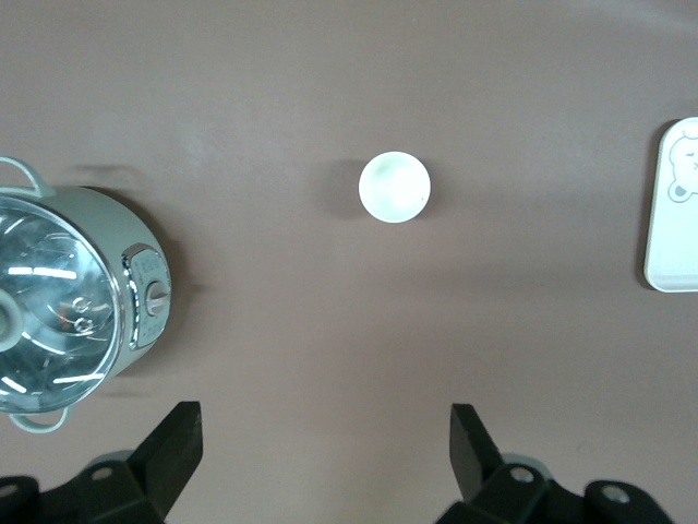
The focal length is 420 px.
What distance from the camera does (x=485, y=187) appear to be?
0.541 meters

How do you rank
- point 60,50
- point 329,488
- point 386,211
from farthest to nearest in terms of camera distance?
1. point 329,488
2. point 60,50
3. point 386,211

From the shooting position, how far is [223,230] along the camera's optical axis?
1.824 feet

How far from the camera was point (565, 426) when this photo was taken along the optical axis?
611mm

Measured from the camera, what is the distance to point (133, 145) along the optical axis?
1.750 feet

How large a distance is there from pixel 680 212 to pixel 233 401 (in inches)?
25.78

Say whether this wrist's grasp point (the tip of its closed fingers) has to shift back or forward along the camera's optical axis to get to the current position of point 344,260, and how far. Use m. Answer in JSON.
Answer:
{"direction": "forward", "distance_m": 0.399}

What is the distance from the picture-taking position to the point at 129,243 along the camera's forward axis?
0.476 meters

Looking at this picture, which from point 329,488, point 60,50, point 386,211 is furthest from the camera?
point 329,488

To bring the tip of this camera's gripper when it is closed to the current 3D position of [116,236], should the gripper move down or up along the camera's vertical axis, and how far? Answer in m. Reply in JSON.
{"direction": "up", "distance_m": 0.096}

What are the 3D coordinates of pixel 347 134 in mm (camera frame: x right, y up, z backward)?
(-6, 165, -529)

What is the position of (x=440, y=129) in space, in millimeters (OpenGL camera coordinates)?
(109, 171, -527)

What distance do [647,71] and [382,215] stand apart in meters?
0.375

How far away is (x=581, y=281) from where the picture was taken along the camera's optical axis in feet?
1.856

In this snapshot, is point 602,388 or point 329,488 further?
point 329,488

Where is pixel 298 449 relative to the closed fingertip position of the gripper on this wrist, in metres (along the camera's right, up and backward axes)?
(-0.070, -0.208, -0.459)

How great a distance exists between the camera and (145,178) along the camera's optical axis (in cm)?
54.2

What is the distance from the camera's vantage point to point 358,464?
628 millimetres

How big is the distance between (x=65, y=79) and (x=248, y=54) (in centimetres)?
22.9

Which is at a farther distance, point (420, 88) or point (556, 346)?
point (556, 346)

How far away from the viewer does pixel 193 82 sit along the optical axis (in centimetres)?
51.7

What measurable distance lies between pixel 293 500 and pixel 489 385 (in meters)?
0.343

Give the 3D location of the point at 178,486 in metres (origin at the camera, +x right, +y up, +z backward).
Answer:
(-0.055, -0.069, -0.132)

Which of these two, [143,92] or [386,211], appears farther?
[143,92]

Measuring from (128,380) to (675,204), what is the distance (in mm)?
781

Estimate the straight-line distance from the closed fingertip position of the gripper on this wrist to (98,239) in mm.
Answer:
385

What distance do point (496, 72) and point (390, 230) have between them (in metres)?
0.231
